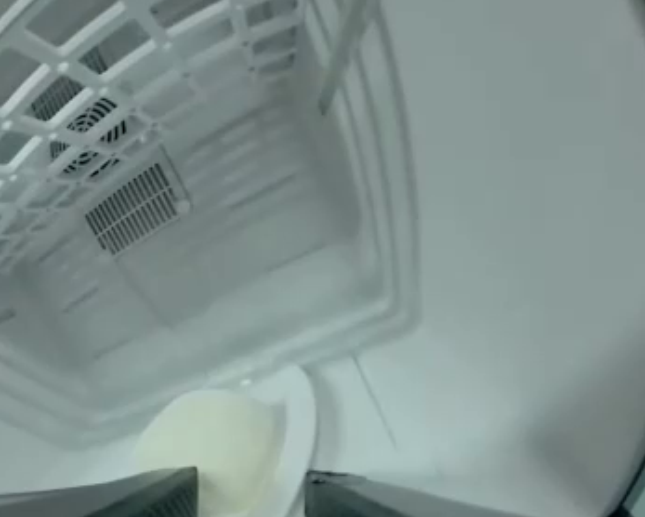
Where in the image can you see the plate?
(292, 419)

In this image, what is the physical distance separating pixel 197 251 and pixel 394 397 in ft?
0.595

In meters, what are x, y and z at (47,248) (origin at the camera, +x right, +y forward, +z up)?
(-0.255, 0.193, 0.027)

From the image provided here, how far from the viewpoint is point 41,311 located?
195 mm

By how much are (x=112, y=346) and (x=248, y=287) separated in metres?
0.153

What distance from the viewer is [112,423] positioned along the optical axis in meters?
0.200

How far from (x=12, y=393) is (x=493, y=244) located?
0.350 meters

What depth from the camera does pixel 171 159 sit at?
0.206m

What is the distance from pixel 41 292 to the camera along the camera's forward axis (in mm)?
195

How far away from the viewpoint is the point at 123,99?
4.53 inches

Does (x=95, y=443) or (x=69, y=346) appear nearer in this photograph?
(x=95, y=443)

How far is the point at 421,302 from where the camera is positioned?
0.596 feet

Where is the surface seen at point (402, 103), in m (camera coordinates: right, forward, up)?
(0.032, 0.111, 0.061)

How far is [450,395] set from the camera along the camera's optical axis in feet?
0.437

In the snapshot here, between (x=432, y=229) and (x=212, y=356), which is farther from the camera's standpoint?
(x=212, y=356)

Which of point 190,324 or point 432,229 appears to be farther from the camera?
point 190,324

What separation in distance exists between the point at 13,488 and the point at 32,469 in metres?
0.026

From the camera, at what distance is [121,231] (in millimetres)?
206
